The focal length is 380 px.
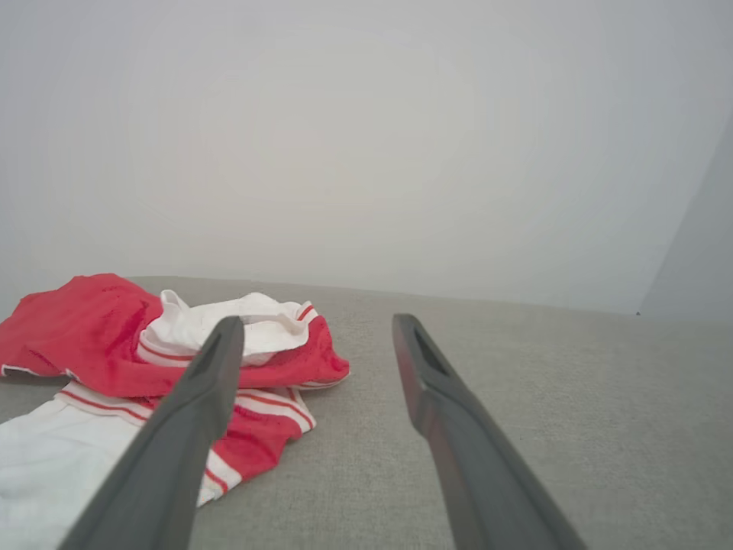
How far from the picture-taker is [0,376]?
28.2cm

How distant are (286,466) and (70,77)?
1.995ft

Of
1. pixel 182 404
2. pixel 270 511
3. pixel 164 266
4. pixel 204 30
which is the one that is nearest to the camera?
pixel 182 404

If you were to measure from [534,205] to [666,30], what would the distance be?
30.8cm

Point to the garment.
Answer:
(88, 337)

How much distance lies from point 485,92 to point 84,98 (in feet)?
1.967

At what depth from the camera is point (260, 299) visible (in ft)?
0.961

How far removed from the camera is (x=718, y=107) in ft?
2.063

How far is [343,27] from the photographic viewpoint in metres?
0.508

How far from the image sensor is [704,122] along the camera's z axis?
63.8 cm

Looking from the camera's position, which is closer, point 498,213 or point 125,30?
point 125,30

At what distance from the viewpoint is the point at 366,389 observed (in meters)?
0.307

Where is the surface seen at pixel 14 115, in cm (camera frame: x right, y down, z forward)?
(-53.4, -24.3, 49.0)

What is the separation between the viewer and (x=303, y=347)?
0.888ft

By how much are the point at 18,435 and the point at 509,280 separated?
2.338 ft

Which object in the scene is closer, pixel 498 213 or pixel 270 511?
pixel 270 511

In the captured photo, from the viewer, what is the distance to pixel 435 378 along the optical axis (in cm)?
8.0

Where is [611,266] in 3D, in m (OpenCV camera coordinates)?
(0.449, -0.017, 0.738)
